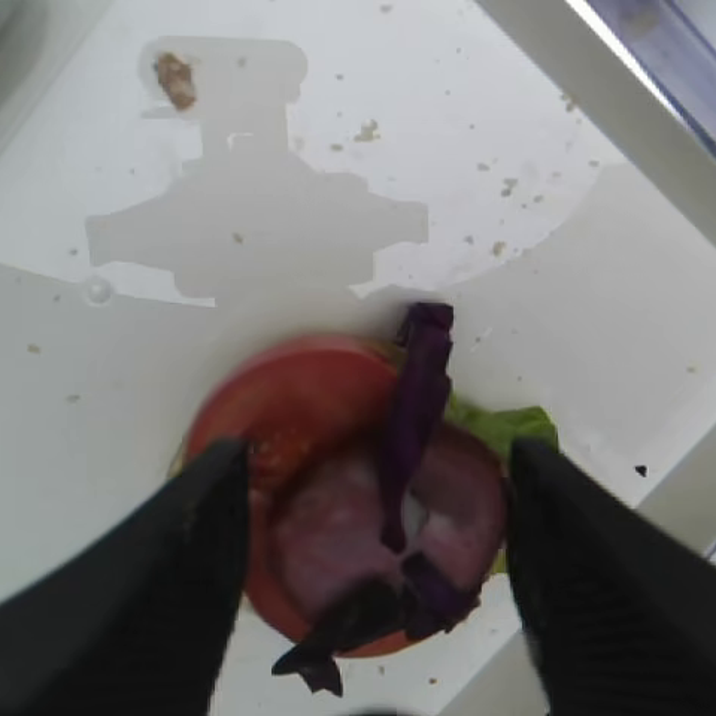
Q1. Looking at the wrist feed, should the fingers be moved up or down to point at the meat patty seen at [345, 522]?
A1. Needs to go down.

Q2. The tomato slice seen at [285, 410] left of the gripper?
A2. yep

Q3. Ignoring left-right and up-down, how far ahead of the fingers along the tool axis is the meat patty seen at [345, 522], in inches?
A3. 1.7in more.

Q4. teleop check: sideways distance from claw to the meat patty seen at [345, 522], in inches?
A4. 0.3in to the left, roughly.

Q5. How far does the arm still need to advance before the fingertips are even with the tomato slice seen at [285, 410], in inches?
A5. Approximately 2.0in.

